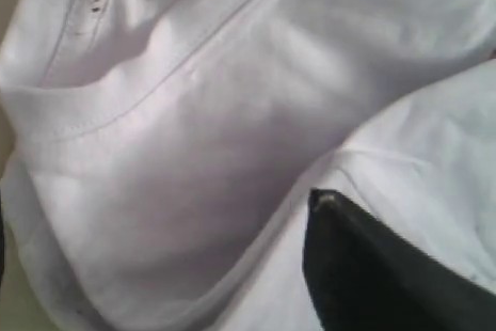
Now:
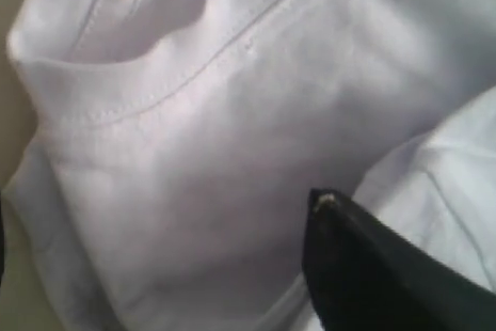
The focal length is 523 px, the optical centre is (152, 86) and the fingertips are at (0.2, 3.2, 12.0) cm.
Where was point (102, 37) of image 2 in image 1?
[67, 68]
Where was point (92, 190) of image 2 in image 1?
[61, 193]
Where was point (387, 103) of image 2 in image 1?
[312, 116]
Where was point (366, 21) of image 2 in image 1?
[287, 50]
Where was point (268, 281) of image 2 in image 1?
[212, 267]
